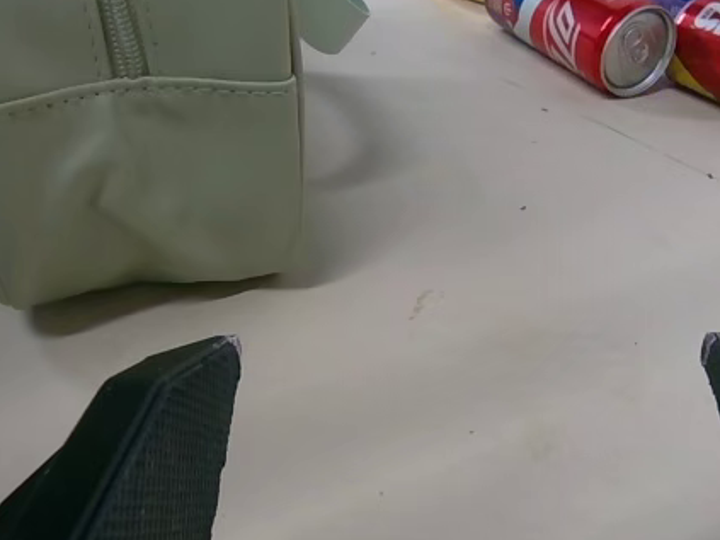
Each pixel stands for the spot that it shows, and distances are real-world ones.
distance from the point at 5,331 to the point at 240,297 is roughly 3.0 inches
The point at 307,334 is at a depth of 8.8 inches.
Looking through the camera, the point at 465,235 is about 10.7 inches away.
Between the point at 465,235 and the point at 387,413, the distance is 3.8 inches.
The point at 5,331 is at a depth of 8.9 inches.
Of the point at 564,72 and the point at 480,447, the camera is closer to the point at 480,447.
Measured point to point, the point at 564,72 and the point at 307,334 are 11.3 inches apart.
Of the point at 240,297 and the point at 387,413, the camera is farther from the point at 240,297.
